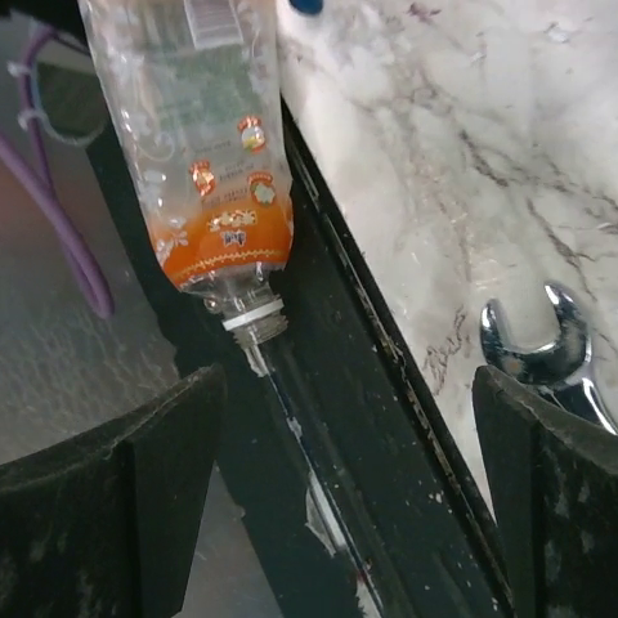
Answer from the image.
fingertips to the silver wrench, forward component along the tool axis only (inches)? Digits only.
1.1
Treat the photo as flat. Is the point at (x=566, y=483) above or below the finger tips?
below
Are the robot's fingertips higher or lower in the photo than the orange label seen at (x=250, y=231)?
lower
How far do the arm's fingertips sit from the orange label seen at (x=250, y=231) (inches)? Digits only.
3.8
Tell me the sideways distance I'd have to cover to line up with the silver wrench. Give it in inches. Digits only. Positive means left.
-3.2
